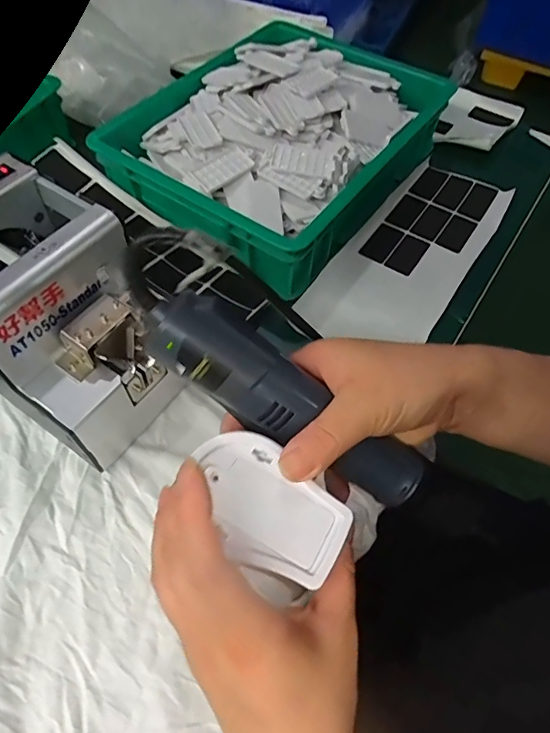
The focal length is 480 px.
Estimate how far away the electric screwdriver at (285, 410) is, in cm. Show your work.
Opposite edges: (155, 305), (409, 496)
True span parallel to the image plane ~ 18.1 cm
Apparent span = sqrt((409 - 155)**2 + (496 - 305)**2) = 318 px
Depth = focal length * true span / apparent span = 480 * 18.1 / 318 = 27.3 cm
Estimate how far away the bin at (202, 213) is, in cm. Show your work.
Opposite edges: (88, 146), (454, 86)
True span parallel to the image plane ~ 42.0 cm
Apparent span = sqrt((454 - 88)**2 + (146 - 86)**2) = 371 px
Depth = focal length * true span / apparent span = 480 * 42.0 / 371 = 54.3 cm
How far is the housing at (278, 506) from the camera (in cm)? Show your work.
Opposite edges: (195, 450), (330, 572)
True span parallel to the image plane ~ 9.4 cm
Apparent span = sqrt((330 - 195)**2 + (572 - 450)**2) = 182 px
Depth = focal length * true span / apparent span = 480 * 9.4 / 182 = 24.8 cm
